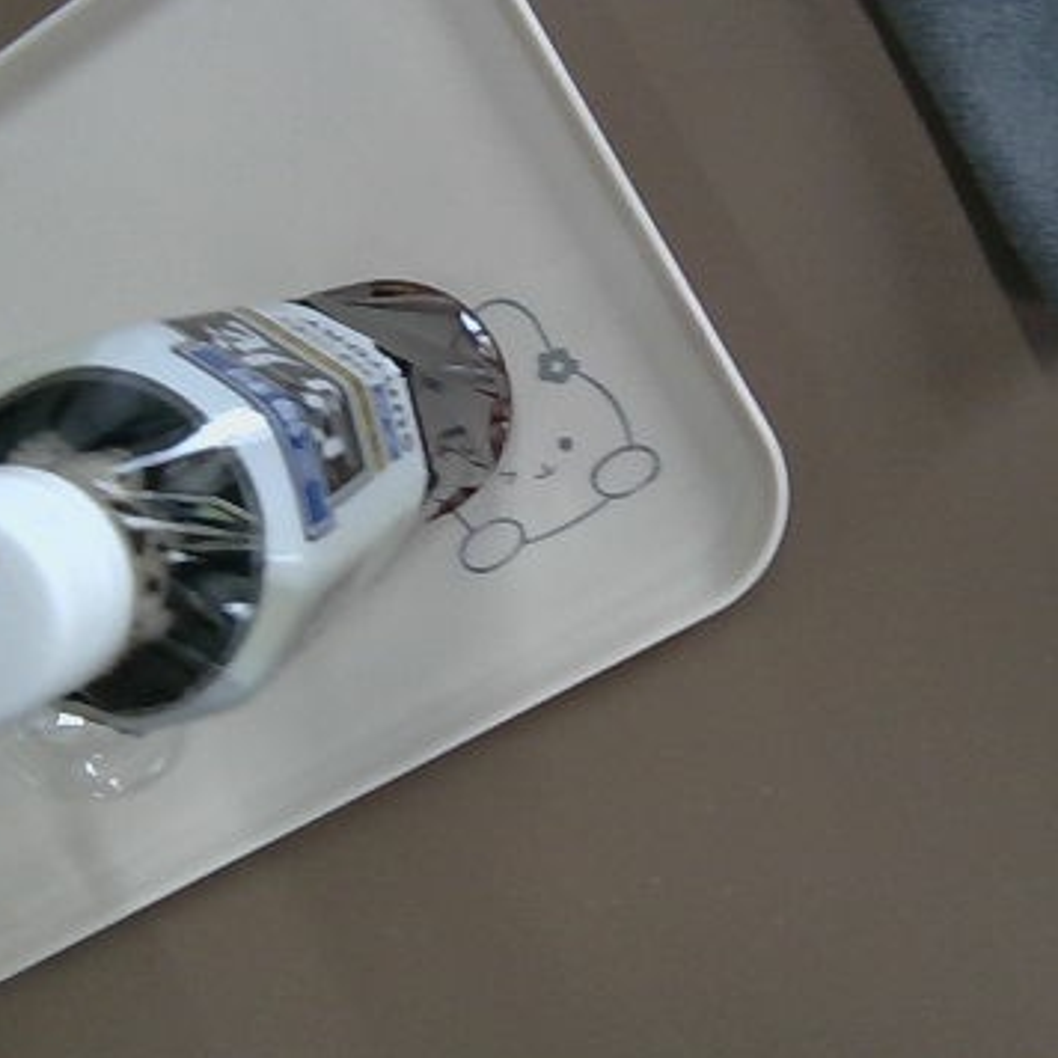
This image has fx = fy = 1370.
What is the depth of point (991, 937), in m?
0.367
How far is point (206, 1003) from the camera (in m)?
0.413
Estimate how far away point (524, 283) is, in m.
0.357
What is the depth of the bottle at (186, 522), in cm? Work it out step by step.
Physical size ≈ 5.7 cm
Edge pixels: (132, 328), (236, 701)
Size in pixels = sqrt((236 - 132)^2 + (701 - 328)^2) = 387 px
Depth = focal length * physical size / size in pixels = 1370 * 5.7 / 387 = 20.2 cm
